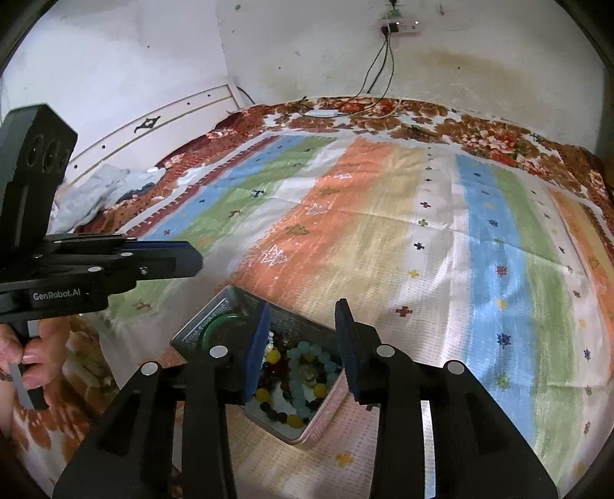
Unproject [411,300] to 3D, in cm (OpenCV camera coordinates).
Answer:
(12.5, 5.8, 25.8)

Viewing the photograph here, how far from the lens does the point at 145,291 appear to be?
31.1cm

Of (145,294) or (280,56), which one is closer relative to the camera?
(145,294)

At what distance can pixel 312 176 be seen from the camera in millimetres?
519

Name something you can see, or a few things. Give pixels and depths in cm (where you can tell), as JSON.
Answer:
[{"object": "striped cover", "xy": [384, 230], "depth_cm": 35.4}, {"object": "green bangle", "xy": [221, 323]}]

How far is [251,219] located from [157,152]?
0.805m

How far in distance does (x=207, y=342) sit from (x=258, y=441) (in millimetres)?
108

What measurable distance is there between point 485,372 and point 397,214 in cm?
28.3

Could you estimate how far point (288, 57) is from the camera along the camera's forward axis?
0.893 meters

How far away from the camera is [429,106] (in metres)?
0.747

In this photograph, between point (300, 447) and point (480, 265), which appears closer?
point (300, 447)

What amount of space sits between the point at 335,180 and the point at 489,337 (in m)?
0.416

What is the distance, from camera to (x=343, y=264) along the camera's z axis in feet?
1.042

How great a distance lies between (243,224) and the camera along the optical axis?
409 millimetres

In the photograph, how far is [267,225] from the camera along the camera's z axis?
0.399m

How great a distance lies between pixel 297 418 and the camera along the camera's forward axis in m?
0.170

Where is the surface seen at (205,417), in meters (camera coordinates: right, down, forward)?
(-0.027, 0.044, 0.048)

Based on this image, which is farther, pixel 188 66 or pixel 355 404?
pixel 188 66
